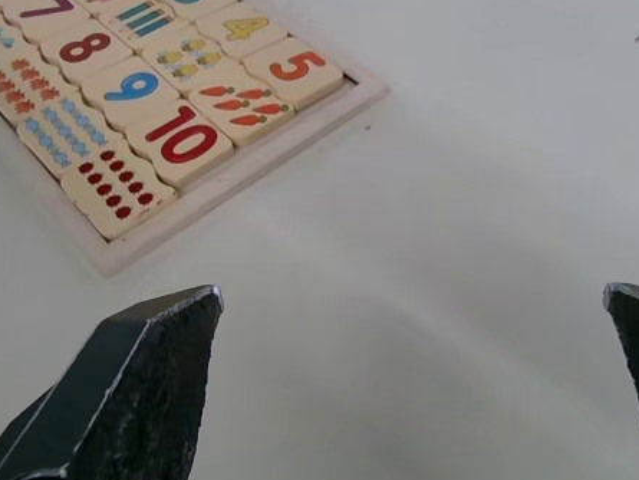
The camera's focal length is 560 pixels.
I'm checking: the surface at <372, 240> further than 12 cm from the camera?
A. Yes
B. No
A

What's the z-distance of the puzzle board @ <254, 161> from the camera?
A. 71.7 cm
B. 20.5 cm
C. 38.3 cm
B

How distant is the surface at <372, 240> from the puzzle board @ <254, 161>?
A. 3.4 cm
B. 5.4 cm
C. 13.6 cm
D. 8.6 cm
B

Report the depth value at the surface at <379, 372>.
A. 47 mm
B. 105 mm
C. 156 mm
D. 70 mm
C

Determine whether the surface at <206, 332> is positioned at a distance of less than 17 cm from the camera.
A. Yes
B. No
A

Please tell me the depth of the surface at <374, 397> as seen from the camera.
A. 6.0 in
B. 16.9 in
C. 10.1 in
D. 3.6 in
A

